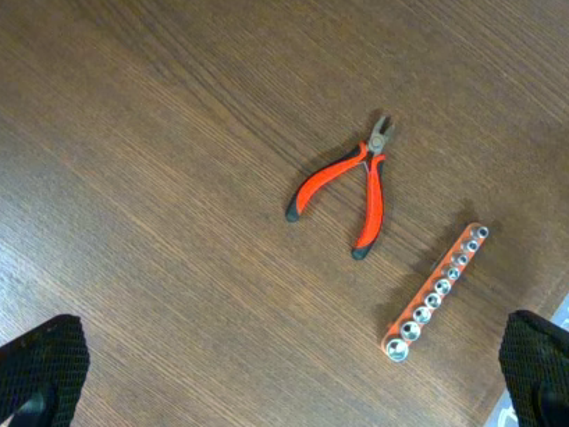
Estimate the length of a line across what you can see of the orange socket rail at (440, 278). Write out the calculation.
Physical size ≈ 11.9 cm
Endpoints: (388, 356), (477, 224)
Size in pixels = √((477 - 388)² + (356 - 224)²) = 159 px
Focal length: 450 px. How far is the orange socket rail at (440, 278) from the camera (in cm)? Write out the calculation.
Depth = focal length × physical size / size in pixels = 450 × 11.9 / 159 = 33.7 cm
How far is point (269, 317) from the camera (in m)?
0.34
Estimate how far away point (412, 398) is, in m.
0.34
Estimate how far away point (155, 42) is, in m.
0.36
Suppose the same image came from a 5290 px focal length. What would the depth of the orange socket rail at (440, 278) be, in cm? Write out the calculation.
Depth = focal length × physical size / size in pixels = 5290 × 11.9 / 159 = 395.9 cm
